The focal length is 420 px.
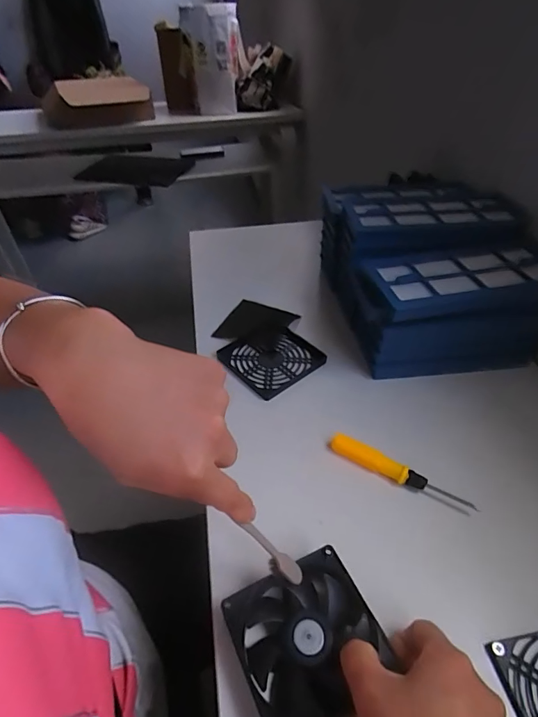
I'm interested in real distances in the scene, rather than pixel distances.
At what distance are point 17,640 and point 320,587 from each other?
20.7 cm

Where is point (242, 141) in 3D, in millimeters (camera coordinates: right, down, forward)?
(-99, -804, 1551)

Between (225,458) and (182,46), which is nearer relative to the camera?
(225,458)

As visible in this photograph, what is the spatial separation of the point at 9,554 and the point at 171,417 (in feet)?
0.355

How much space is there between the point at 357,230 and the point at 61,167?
1.341 metres

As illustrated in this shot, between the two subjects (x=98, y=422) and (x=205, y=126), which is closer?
(x=98, y=422)

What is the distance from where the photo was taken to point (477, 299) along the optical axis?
41.2cm

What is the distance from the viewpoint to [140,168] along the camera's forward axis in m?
1.411

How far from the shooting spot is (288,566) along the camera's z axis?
0.975 feet

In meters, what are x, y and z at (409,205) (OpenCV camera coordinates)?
(0.176, -0.192, 0.524)

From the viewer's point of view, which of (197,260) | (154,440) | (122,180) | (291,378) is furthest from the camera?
(122,180)

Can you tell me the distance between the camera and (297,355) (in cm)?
51.4

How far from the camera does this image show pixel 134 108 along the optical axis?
4.013 feet

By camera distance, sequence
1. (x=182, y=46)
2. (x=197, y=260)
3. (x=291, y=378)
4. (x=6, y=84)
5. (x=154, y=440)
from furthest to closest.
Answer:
(x=6, y=84) → (x=182, y=46) → (x=197, y=260) → (x=291, y=378) → (x=154, y=440)

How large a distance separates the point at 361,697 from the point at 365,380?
1.002 ft

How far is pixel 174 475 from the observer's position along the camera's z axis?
216 mm

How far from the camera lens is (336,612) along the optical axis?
297mm

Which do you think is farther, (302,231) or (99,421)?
(302,231)

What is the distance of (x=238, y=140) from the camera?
154.2 cm

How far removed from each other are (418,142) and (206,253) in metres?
1.005

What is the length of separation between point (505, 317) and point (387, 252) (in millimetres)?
143

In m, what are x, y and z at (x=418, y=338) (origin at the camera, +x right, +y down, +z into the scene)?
(0.160, -0.022, 0.446)

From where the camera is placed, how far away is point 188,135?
1.454 m
